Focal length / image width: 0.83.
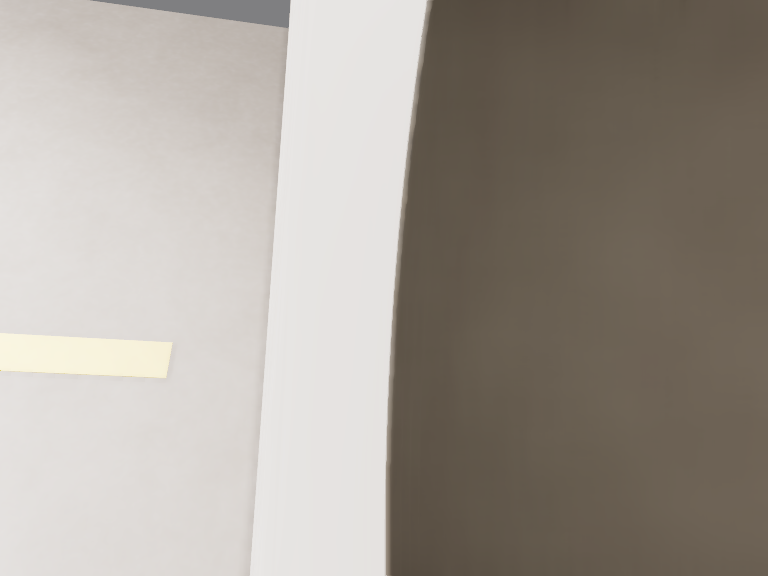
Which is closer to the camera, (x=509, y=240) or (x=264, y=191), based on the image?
(x=509, y=240)

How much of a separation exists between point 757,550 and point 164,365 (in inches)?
103.32

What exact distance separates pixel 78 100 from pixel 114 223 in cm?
97.7

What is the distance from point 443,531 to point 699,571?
0.26 meters

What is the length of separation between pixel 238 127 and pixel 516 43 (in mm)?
3480

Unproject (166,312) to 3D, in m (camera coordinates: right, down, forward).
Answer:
(-0.929, 0.105, 2.755)

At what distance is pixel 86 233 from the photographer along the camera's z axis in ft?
9.68

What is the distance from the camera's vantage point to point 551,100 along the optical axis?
11.92 inches

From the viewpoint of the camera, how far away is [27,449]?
2.28 meters

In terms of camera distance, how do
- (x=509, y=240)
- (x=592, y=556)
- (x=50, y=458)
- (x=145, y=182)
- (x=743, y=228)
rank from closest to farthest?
1. (x=743, y=228)
2. (x=592, y=556)
3. (x=509, y=240)
4. (x=50, y=458)
5. (x=145, y=182)

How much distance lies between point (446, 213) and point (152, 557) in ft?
6.81

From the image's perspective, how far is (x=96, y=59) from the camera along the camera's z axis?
3.79m

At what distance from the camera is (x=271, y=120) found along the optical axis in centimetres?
372.3

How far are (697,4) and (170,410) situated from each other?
251.4 centimetres

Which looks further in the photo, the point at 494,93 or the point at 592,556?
the point at 494,93

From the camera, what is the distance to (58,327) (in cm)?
261.5

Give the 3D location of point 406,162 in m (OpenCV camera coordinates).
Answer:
(0.022, -0.124, 0.635)

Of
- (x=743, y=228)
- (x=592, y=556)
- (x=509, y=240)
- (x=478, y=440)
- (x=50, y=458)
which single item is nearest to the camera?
(x=743, y=228)

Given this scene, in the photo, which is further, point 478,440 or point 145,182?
point 145,182

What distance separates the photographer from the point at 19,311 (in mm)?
2630

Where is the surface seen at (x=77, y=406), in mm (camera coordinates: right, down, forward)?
(-1148, 444, 2417)

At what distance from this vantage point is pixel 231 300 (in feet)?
9.37

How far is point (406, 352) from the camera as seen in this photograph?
22.59 inches
